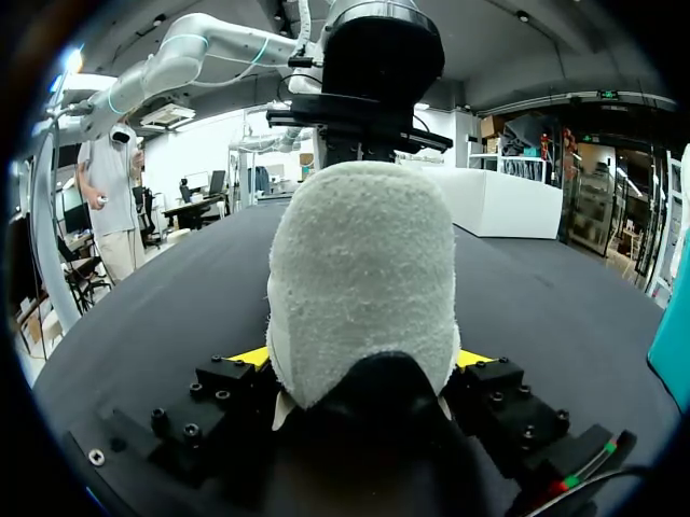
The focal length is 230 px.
- closer to viewer the point at (280, 403) vs the point at (475, 336): the point at (280, 403)
- deeper of the point at (537, 185) and the point at (341, 324): the point at (537, 185)
- the point at (436, 106) distance from the point at (467, 153): 127.4 centimeters
- nearer of the point at (411, 291) and the point at (436, 106): the point at (411, 291)
- camera-to-point at (467, 153) distance: 422.2 centimeters
- real distance the point at (341, 324) to the point at (537, 185): 56.5 centimeters
